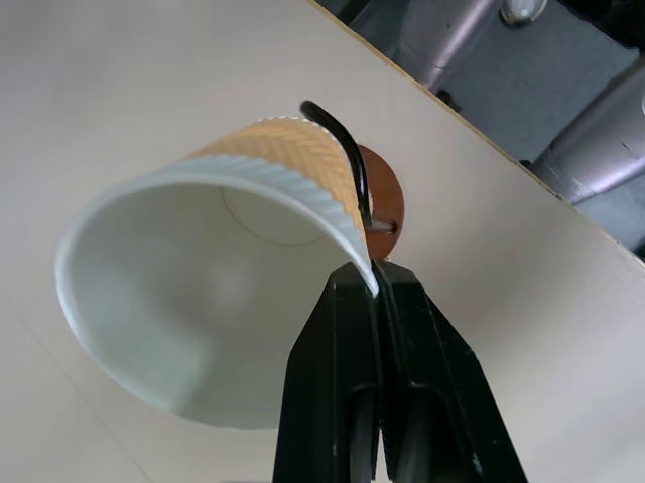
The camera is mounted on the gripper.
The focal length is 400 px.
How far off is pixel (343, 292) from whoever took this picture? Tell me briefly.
7.4 cm, roughly.
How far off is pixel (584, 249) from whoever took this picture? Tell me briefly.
27.1 cm, roughly.
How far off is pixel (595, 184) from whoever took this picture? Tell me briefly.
50.9 cm, roughly.
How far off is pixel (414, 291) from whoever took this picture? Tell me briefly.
7.4 cm, roughly.
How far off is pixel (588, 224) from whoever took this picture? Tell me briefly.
26.9 cm, roughly.
